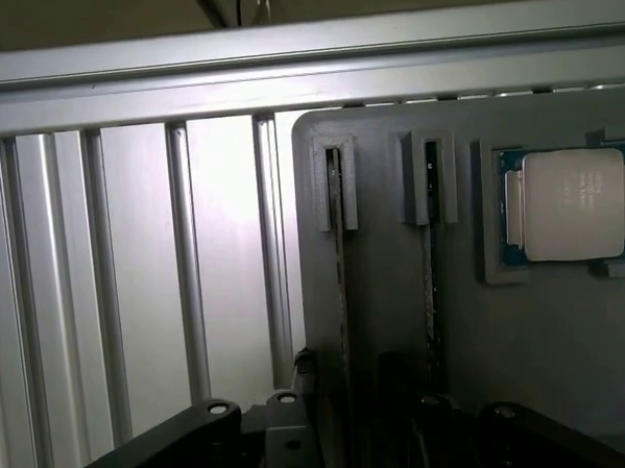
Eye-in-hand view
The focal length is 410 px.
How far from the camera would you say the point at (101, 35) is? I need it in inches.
41.6 inches
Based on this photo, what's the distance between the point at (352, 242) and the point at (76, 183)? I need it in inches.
5.0 inches
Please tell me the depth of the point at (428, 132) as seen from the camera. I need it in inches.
5.9 inches
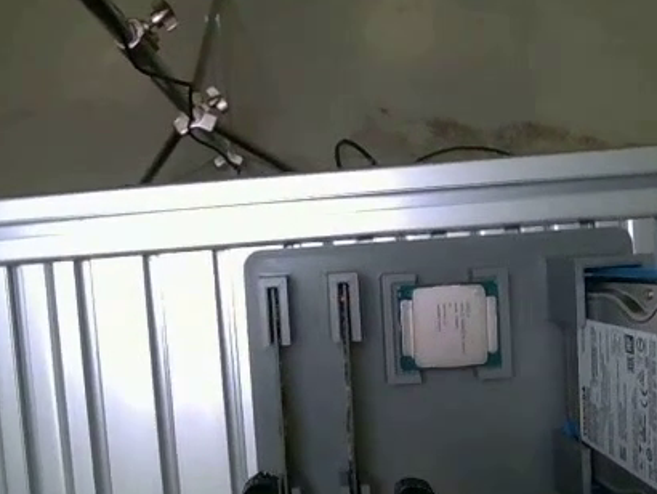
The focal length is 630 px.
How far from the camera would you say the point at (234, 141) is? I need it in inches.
35.1 inches
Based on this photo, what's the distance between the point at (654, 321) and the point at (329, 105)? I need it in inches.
41.0 inches
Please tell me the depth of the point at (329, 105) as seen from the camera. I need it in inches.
48.7 inches
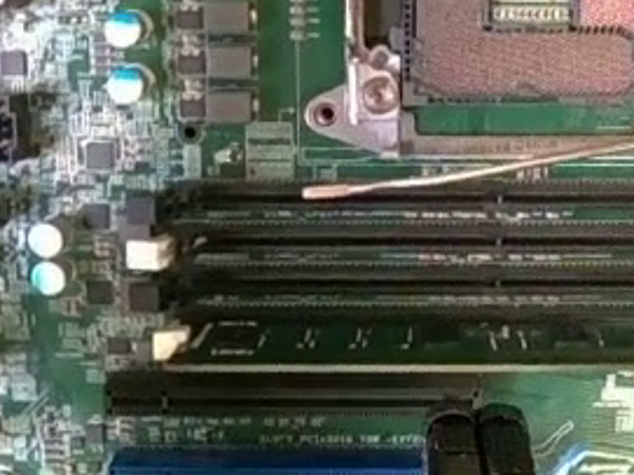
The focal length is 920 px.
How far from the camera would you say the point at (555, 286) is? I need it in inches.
8.6 inches
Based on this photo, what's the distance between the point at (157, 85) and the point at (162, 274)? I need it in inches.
1.7 inches
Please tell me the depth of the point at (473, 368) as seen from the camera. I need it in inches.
7.8 inches
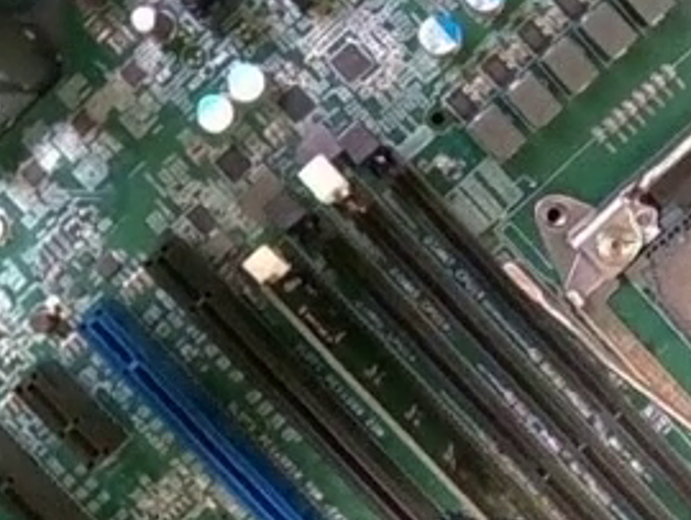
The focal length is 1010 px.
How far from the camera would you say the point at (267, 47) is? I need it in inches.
8.6 inches
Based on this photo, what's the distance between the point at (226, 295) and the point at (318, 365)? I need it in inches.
1.0 inches
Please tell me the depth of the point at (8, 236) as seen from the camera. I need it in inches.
9.0 inches
